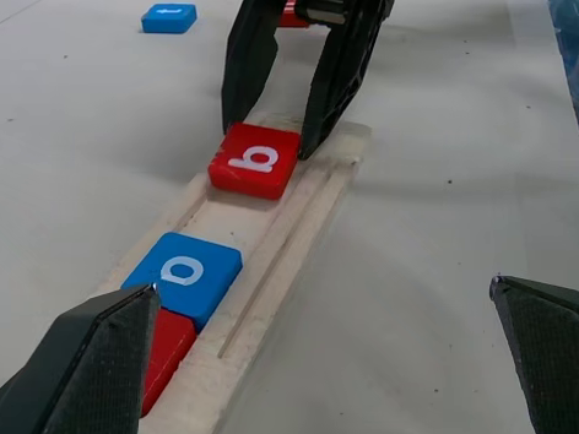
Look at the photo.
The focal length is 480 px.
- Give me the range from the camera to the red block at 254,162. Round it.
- 0.20 meters
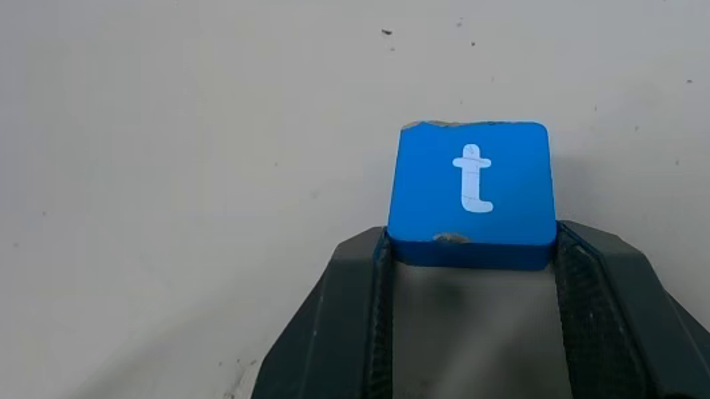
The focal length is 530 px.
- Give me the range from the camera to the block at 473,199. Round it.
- 0.09 meters
